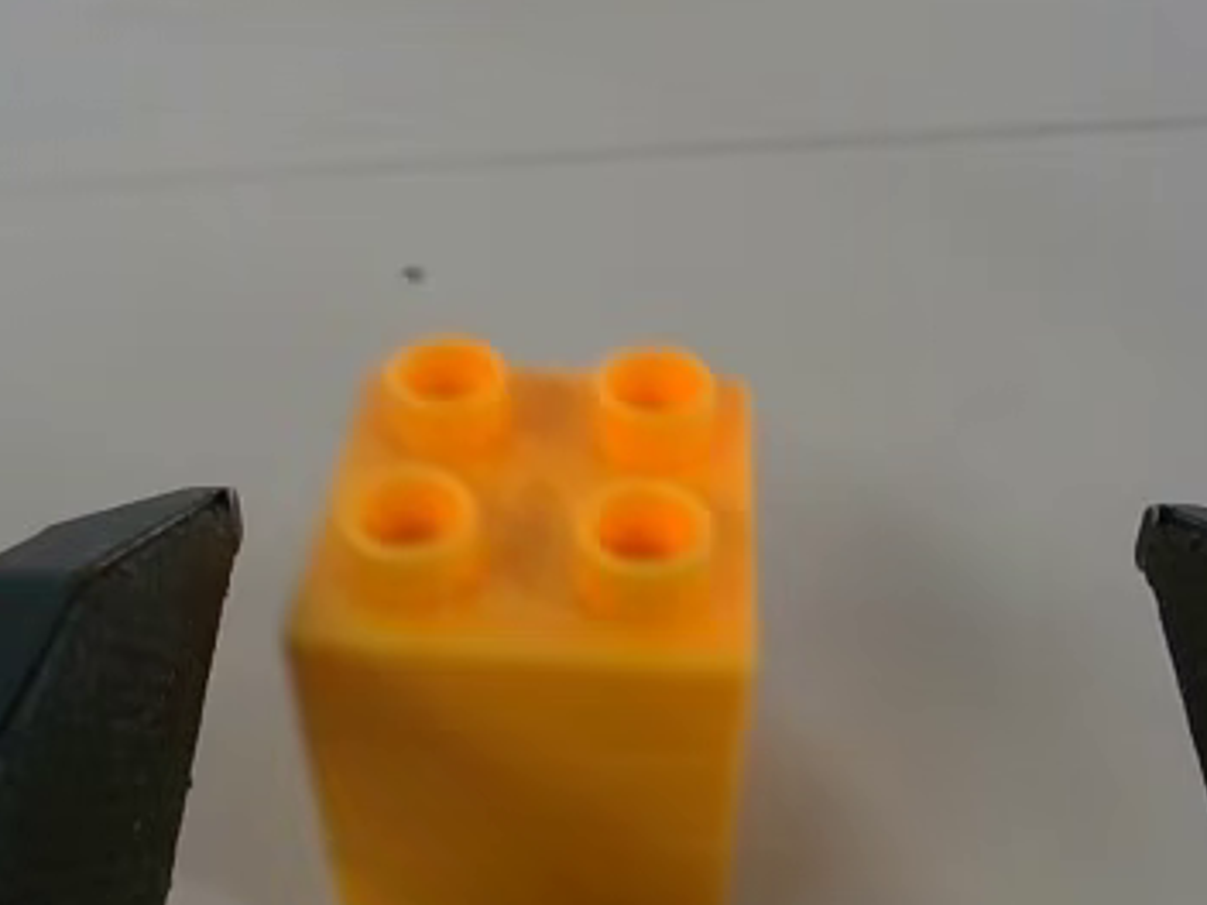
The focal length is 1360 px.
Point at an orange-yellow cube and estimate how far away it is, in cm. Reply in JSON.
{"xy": [519, 625], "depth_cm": 9.9}
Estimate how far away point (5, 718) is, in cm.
6.4
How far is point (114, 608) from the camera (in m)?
0.078
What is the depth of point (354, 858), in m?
0.114
